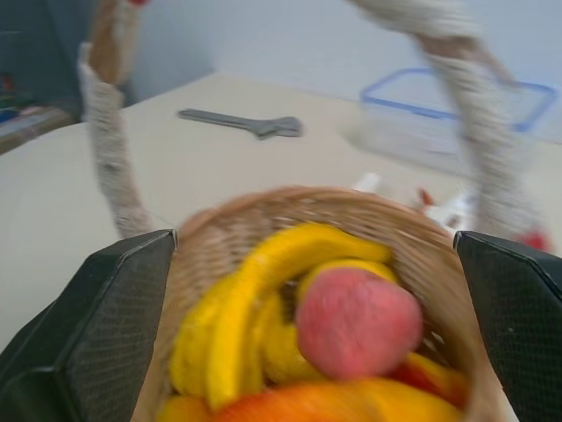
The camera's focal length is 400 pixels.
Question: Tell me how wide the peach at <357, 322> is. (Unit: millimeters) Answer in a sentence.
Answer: The width of the peach at <357, 322> is 68 millimeters.

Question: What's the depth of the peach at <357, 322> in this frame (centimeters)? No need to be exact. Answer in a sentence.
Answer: The estimated depth of the peach at <357, 322> from the camera is 20 centimeters.

